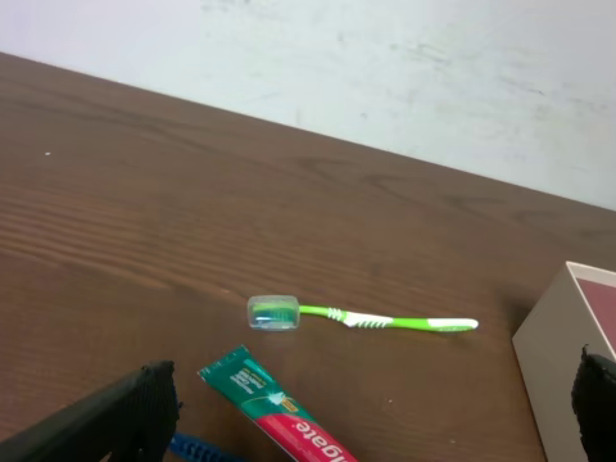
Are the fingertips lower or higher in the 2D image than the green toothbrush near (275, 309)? Lower
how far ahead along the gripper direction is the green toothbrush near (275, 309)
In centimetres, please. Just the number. 18.0
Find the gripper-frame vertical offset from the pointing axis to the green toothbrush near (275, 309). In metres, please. down by 0.114
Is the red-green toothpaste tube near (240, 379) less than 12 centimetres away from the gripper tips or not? No
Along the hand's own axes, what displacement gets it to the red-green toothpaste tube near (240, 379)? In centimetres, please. left by 7.8, down by 12.1, forward by 11.9
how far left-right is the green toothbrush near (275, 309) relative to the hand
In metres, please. left by 0.068
